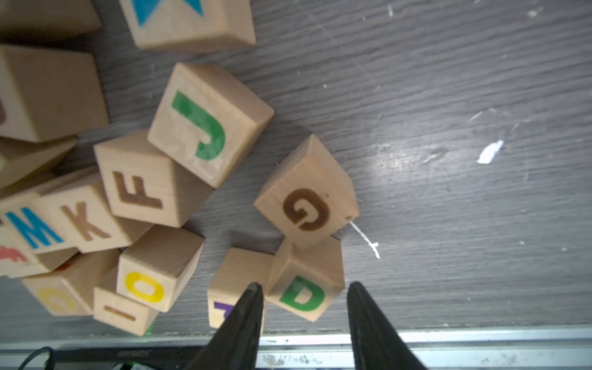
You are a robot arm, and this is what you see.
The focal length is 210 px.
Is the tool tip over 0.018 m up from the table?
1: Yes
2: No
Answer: 1: Yes
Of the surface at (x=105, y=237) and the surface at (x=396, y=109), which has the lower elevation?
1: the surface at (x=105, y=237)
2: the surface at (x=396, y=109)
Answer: 2: the surface at (x=396, y=109)
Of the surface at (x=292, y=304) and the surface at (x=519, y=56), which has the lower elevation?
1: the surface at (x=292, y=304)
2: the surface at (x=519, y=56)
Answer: 2: the surface at (x=519, y=56)
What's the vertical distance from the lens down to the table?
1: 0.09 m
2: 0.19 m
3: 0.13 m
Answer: 1: 0.09 m
